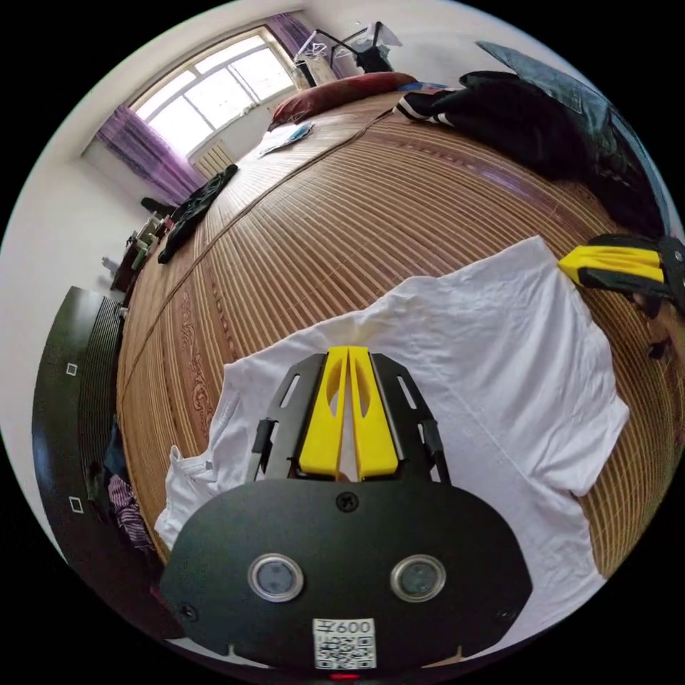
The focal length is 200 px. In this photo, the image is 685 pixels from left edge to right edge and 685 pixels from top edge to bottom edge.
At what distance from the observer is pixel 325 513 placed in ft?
0.143

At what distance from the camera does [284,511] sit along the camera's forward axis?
0.043 metres

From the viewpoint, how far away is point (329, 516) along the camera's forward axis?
4.3 cm
